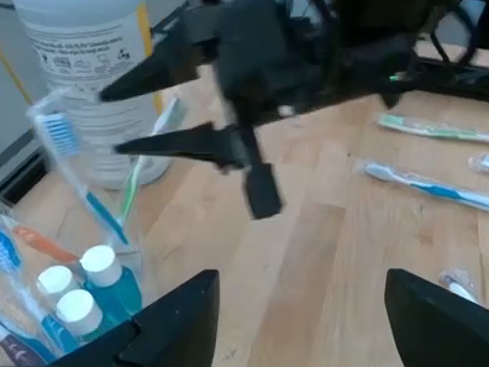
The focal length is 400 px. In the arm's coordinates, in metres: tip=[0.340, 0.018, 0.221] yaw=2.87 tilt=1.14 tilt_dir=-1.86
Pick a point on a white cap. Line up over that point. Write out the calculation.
White cap: at (80, 314)
Going straight down, the gripper lands: below the image
Gap right in the image ≈ -0.117 m
Gap up in the image ≈ 0.064 m
Image right, in the arm's axes = (cos(yaw), sin(yaw)) = (cos(2.87), sin(2.87)) = (-0.963, 0.268)
Image up, in the arm's axes = (-sin(yaw), cos(yaw)) = (-0.268, -0.963)
Move = gap right · image right + gap up · image up = -0.117 · (-0.963, 0.268) + 0.064 · (-0.268, -0.963) = (0.096, -0.093) m
Target = tip + move = (0.340, 0.018) + (0.096, -0.093) = (0.436, -0.075) m
Distance to move = √(0.096² + (-0.093)²) = 0.134 m
Lined up before moving (within 0.02 m)? 0.134 ≥ 0.02, so no
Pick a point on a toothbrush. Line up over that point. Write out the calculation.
Toothbrush: at (382, 172)
Going straight down, the gripper lands: below the image
Gap right in the image ≈ 0.136 m
Gap up in the image ≈ 0.307 m
Image right, in the arm's axes = (cos(yaw), sin(yaw)) = (cos(2.87), sin(2.87)) = (-0.963, 0.268)
Image up, in the arm's axes = (-sin(yaw), cos(yaw)) = (-0.268, -0.963)
Move = gap right · image right + gap up · image up = 0.136 · (-0.963, 0.268) + 0.307 · (-0.268, -0.963) = (-0.213, -0.259) m
Target = tip + move = (0.340, 0.018) + (-0.213, -0.259) = (0.127, -0.241) m
Distance to move = √((-0.213)² + (-0.259)²) = 0.335 m
Lined up before moving (within 0.02 m)? 0.335 ≥ 0.02, so no
